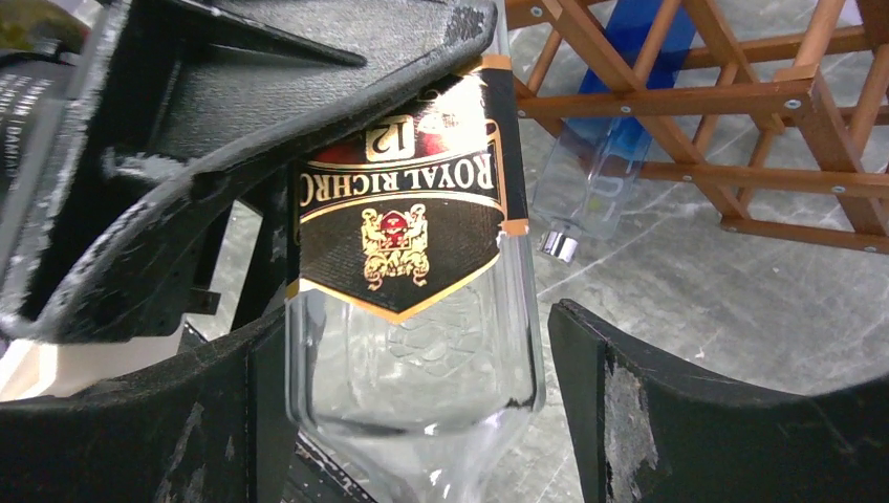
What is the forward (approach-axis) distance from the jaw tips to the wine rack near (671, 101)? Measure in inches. 7.4 inches.
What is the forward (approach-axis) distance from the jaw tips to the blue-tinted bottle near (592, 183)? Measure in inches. 9.4 inches.
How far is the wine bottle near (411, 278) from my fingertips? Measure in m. 0.044 metres.
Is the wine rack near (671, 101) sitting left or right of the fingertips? Right.
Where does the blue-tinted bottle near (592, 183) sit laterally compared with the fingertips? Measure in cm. 13.6 centimetres right.
